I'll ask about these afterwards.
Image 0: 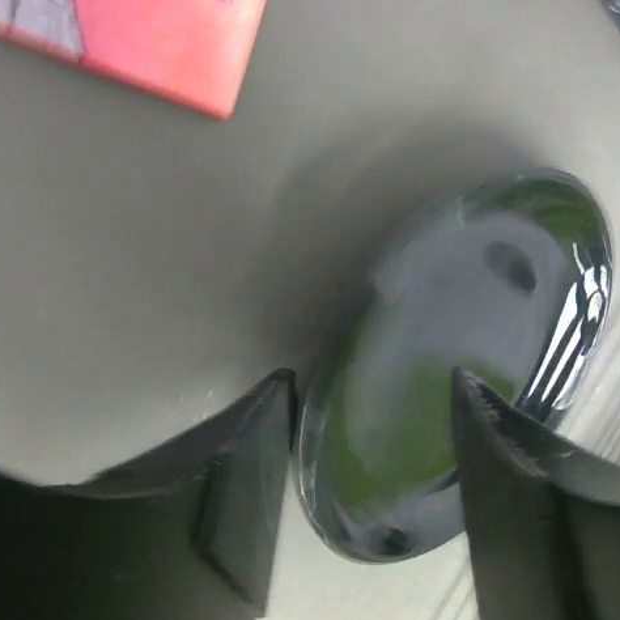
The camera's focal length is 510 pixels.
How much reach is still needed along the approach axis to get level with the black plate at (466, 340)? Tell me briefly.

Close to 1.0 inches.

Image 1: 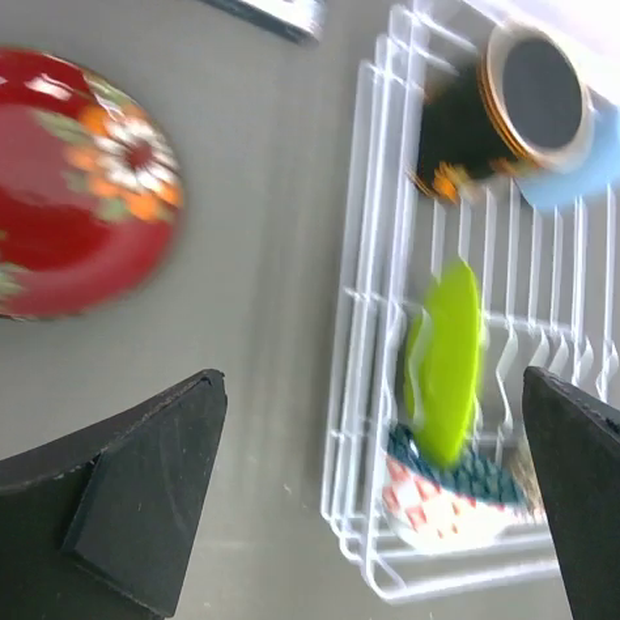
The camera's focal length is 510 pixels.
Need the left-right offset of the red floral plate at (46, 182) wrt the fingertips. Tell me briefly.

Just about 7.7 inches to the left.

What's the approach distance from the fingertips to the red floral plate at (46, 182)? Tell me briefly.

6.9 inches along the approach axis.

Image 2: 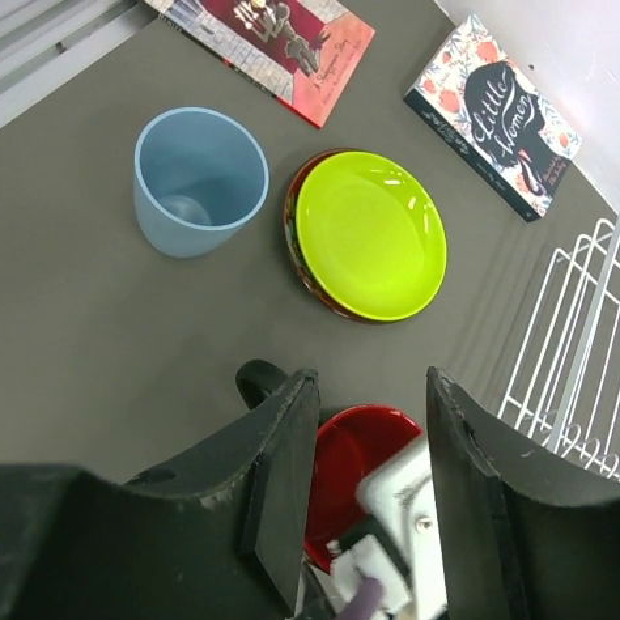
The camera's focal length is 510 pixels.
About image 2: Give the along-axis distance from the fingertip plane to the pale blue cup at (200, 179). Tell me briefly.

Roughly 9.3 inches ahead of the tips.

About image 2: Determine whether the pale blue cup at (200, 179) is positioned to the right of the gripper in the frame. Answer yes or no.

No.

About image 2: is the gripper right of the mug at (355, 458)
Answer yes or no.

Yes.

